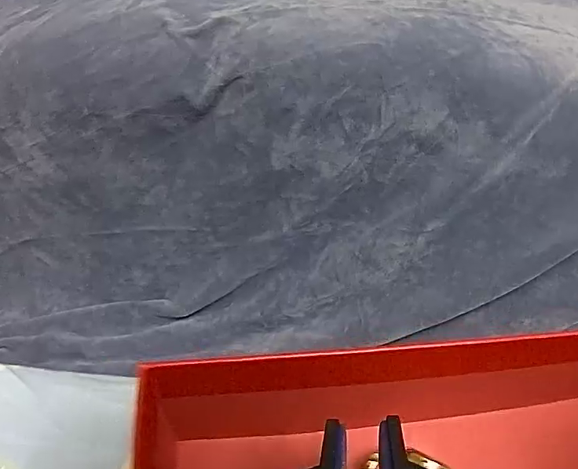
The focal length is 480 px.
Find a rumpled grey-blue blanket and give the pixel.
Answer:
(363,64)

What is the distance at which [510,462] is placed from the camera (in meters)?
0.157

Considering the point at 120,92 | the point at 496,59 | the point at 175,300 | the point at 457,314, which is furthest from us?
the point at 175,300

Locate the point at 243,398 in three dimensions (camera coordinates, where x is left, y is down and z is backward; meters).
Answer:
(0.016, 0.054, -0.156)

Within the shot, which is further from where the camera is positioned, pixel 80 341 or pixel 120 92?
pixel 80 341

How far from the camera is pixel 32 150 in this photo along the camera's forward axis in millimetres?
610

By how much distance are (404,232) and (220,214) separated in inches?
9.51

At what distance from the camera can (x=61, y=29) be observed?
1.850 ft

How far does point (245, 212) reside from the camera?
63.6cm

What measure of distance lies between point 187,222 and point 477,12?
494 mm

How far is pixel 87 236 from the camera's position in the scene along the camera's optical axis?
681 mm

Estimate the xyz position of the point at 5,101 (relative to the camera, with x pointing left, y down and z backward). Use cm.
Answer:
(39.5, -19.7, -57.6)

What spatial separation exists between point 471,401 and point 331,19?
0.507m

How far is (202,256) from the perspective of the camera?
0.676 meters

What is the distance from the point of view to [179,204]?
2.126 feet

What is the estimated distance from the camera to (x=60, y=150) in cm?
60.9

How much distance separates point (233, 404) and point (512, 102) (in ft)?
1.702

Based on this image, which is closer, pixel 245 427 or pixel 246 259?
pixel 245 427
